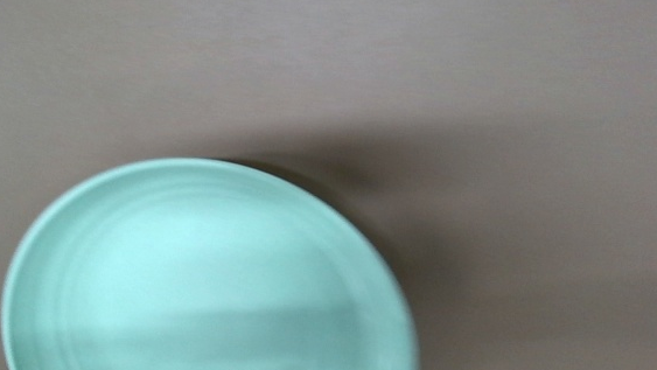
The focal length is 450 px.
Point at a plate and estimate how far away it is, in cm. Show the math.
Location: (174, 276)
Opposite edges: (3, 313), (404, 299)
Size in the image = √((404 - 3)² + (313 - 299)²) = 401 px
Real size ≈ 18.4 cm
Distance from the camera = focal length · real size / size in the image = 450 · 18.4 / 401 = 20.6 cm
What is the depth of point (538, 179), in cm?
19.8
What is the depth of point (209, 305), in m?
0.23
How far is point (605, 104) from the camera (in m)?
0.19
